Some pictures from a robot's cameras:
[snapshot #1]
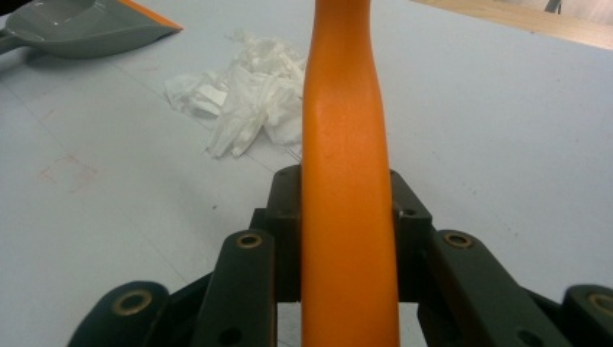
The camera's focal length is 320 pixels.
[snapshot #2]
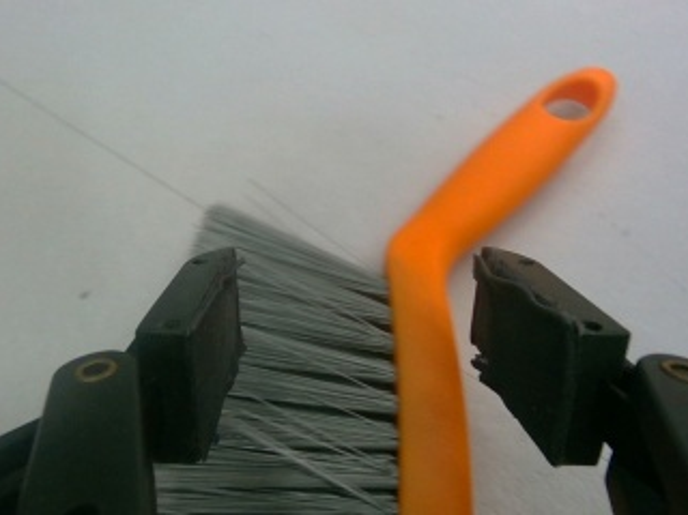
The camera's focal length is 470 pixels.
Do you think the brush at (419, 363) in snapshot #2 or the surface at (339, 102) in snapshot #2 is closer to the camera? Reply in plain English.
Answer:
Between the brush at (419, 363) in snapshot #2 and the surface at (339, 102) in snapshot #2, the one more in the foreground is the brush at (419, 363) in snapshot #2.
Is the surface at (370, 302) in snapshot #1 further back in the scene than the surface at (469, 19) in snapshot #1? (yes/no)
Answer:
no
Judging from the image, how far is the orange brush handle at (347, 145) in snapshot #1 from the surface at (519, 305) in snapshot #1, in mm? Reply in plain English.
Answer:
The direct distance between the orange brush handle at (347, 145) in snapshot #1 and the surface at (519, 305) in snapshot #1 works out to 49mm.
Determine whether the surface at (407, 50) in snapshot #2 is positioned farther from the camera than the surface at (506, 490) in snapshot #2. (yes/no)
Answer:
yes
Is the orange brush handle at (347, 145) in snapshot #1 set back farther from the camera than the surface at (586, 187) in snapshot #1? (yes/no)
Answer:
no
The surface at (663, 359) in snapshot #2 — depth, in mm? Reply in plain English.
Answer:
In camera coordinates, the surface at (663, 359) in snapshot #2 has a depth of 68mm.
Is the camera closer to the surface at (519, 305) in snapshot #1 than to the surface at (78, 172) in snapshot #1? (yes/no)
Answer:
yes
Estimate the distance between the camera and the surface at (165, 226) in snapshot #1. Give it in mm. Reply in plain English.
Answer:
The surface at (165, 226) in snapshot #1 lies at roughly 212mm from the camera.
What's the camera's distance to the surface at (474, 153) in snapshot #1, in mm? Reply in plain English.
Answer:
The z-distance from the camera to the surface at (474, 153) in snapshot #1 is 232mm.
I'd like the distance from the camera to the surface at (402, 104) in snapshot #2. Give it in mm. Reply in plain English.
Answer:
Seen from the camera, the surface at (402, 104) in snapshot #2 lies at a depth of 188mm.
